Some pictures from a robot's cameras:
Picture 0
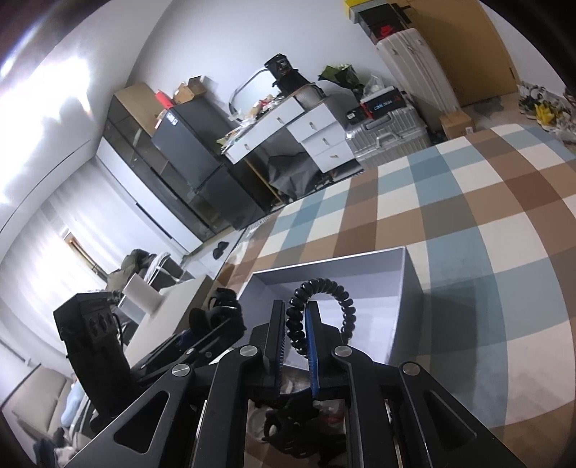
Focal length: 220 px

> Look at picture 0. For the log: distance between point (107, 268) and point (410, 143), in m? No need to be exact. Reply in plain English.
About 3.7 m.
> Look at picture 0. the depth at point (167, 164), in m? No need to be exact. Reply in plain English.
About 2.0 m from the camera.
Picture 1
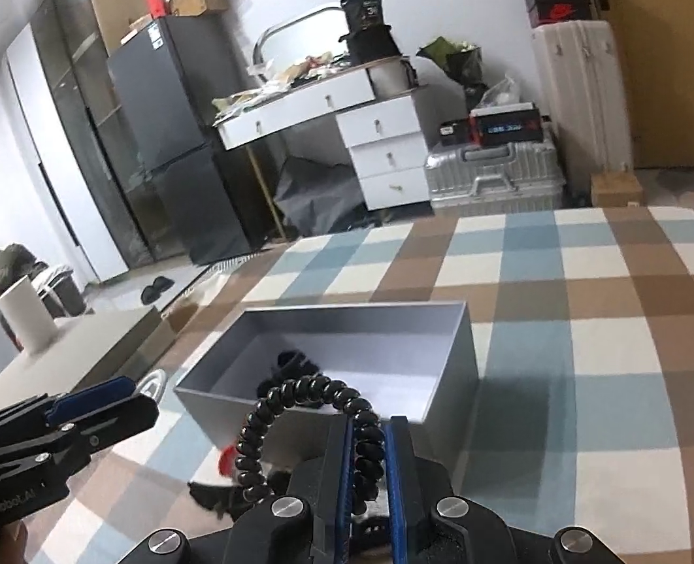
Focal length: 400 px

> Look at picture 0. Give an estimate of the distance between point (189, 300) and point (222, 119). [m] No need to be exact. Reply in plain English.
Estimated: 2.1 m.
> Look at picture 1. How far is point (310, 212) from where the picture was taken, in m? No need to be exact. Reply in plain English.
1.9 m.
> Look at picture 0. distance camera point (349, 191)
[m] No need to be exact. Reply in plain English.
It's 0.4 m away.
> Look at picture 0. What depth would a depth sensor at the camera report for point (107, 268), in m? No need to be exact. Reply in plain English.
I'd say 2.3 m.
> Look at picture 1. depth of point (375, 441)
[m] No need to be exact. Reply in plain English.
Approximately 0.1 m.
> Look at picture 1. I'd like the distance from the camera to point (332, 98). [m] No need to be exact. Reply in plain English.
Around 1.5 m.
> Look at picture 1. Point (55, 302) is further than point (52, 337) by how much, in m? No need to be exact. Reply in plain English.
About 0.9 m.
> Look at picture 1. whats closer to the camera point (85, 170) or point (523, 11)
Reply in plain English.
Point (523, 11) is in front.
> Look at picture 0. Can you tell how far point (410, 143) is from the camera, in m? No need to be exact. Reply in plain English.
Roughly 1.0 m.
